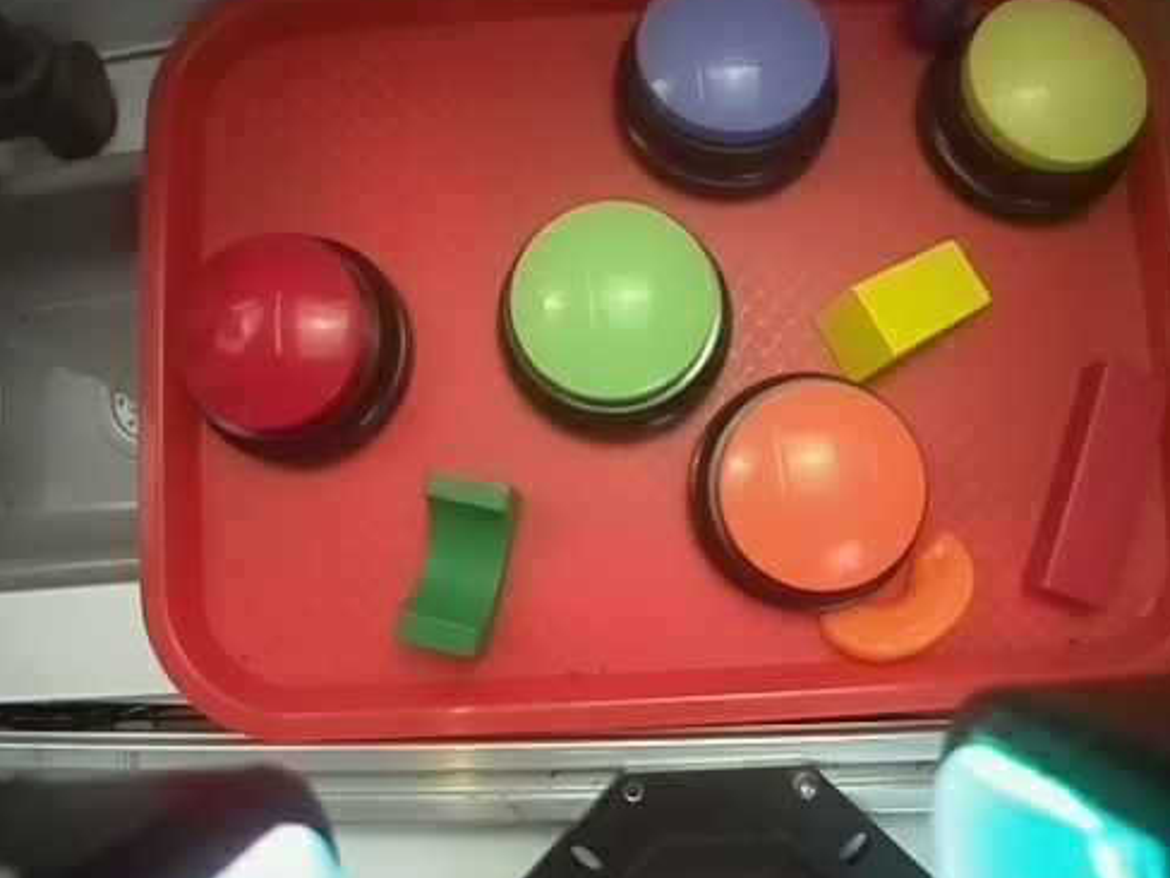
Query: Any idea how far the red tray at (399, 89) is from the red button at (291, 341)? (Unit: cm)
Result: 12.1 centimetres.
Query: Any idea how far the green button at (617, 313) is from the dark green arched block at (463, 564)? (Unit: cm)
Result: 10.3 centimetres.
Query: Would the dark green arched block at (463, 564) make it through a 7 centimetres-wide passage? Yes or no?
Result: Yes.
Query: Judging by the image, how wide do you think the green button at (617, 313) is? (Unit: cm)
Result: 7.7 centimetres.
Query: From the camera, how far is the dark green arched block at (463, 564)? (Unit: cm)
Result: 27.8 centimetres.
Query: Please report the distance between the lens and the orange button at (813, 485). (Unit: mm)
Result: 266 millimetres.
